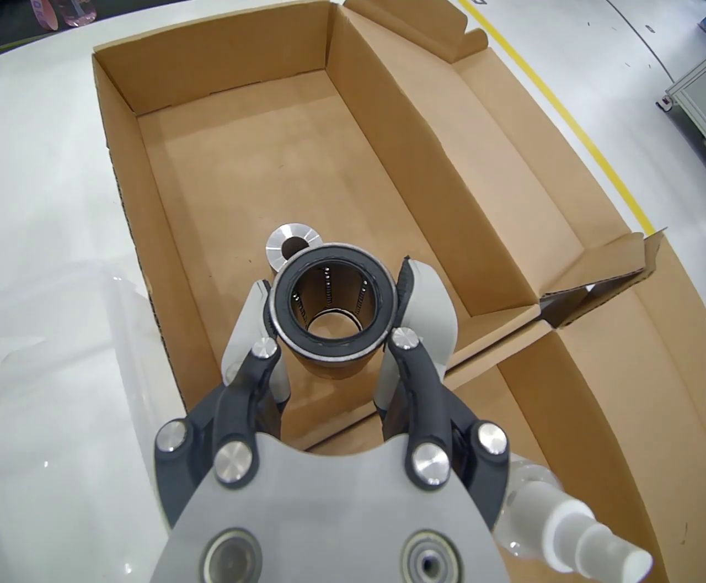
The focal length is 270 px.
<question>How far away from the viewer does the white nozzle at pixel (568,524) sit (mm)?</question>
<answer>81 mm</answer>
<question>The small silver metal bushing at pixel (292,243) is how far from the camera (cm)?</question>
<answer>17.3 cm</answer>
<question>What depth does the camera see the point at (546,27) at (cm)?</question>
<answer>161.1 cm</answer>
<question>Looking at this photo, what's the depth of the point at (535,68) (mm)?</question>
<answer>1400 mm</answer>
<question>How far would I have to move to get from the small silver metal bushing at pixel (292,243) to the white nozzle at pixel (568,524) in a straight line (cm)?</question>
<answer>18.3 cm</answer>
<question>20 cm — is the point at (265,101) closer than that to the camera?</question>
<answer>nope</answer>
